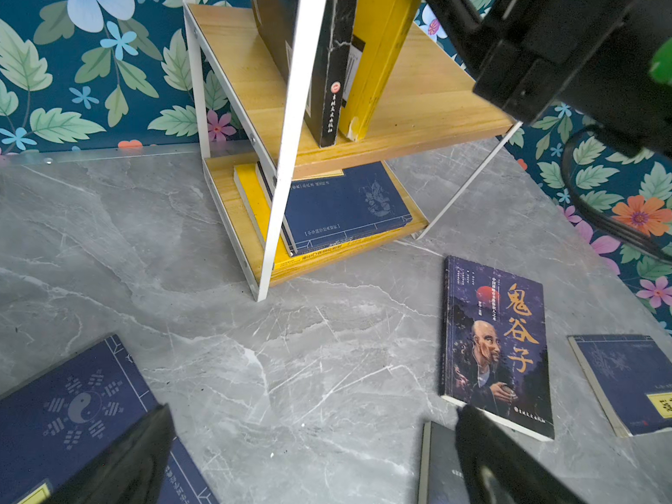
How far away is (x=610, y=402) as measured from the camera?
43.6cm

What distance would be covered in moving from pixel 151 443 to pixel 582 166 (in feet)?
2.936

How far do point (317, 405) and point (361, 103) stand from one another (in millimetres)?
274

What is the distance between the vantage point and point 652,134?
12.1 cm

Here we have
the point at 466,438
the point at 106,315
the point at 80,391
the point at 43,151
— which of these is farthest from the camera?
the point at 43,151

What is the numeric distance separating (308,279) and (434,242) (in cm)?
24.1

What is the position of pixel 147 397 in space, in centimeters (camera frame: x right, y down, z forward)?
(-17.8, 12.8, 25.9)

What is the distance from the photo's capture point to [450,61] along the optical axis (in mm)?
368

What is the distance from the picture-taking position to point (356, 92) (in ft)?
0.656

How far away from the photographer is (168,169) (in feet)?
1.345

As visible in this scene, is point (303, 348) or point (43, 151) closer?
point (303, 348)

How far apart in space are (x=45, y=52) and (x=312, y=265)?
37.9 centimetres

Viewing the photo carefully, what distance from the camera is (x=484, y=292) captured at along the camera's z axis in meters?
0.457

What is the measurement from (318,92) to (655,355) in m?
0.686

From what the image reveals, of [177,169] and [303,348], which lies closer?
[303,348]

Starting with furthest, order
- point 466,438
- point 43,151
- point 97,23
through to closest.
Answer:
point 43,151, point 97,23, point 466,438

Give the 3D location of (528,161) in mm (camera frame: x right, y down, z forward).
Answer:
(489, -217, 783)

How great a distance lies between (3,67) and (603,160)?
100.9 cm

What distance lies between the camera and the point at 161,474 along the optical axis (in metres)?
0.083

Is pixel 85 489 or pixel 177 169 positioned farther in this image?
pixel 177 169

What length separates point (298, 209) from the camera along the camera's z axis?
0.348m

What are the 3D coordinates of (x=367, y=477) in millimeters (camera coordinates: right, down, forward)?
(31, 214, 293)

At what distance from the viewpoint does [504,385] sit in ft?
1.262
